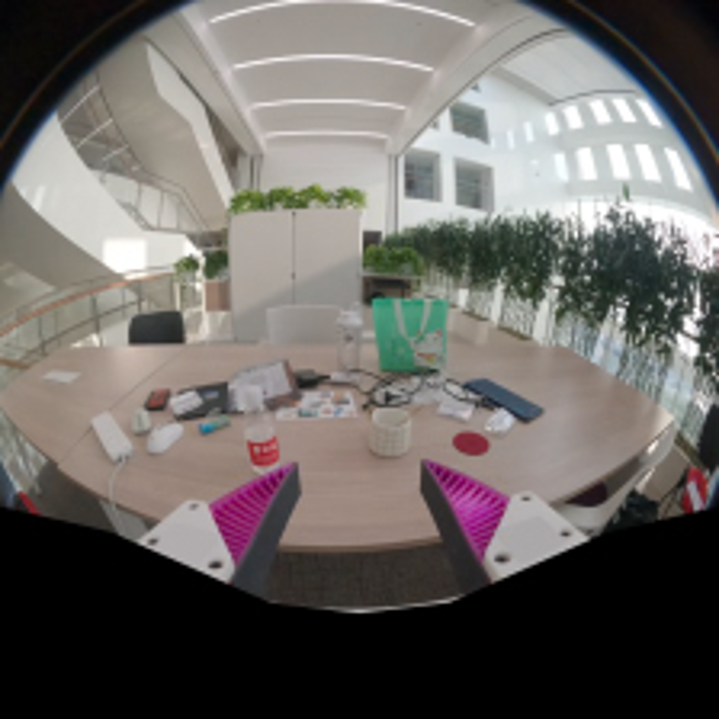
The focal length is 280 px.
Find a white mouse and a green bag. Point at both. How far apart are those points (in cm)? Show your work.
White mouse: at (162, 438), depth ~ 48.4 cm
Green bag: at (409, 332), depth ~ 91.0 cm
Offset across the image ~ 65.3 cm
Depth offset = 91.0 - 48.4 = 42.6 cm
Distance = sqrt(offset across the image**2 + depth offset**2) = sqrt(65.3**2 + 42.6**2) = 78.0 cm
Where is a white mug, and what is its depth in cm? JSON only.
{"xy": [389, 431], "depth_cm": 52.9}
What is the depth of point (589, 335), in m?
2.019
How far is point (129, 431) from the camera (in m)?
0.512
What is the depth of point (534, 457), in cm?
51.4
